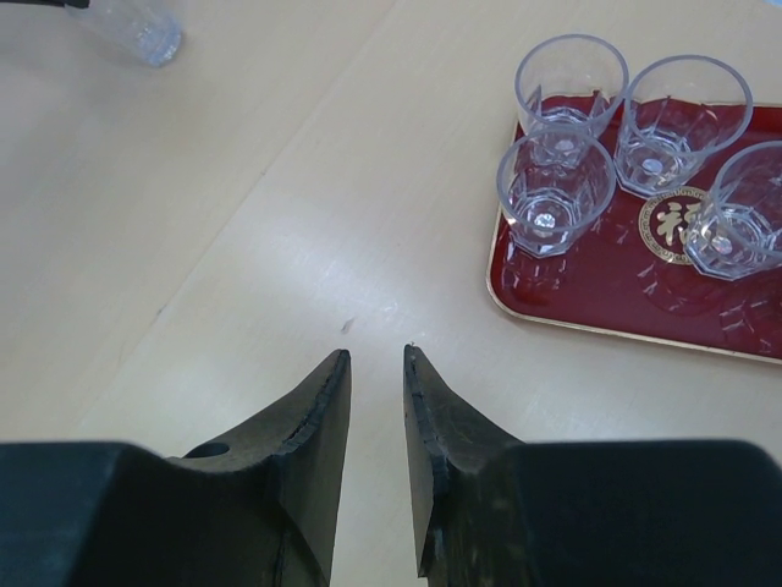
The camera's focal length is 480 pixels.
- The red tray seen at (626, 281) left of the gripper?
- Nope
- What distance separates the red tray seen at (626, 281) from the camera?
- 31.2 cm
